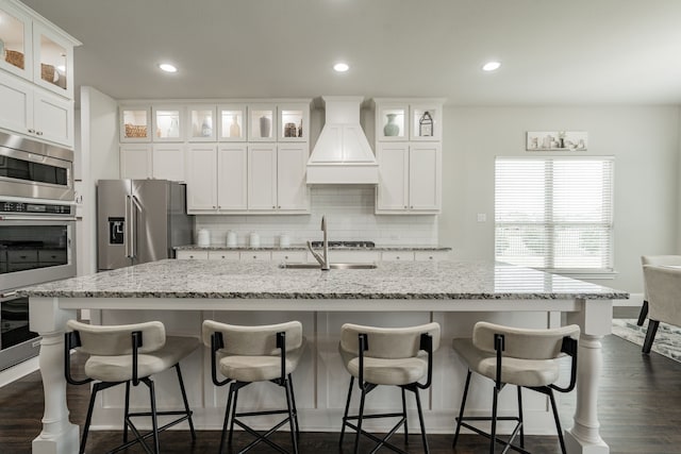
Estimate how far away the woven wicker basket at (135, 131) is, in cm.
479.7
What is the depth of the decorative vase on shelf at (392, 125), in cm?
472.3
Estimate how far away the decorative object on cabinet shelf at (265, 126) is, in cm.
477.0
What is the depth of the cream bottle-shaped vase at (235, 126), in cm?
480.5
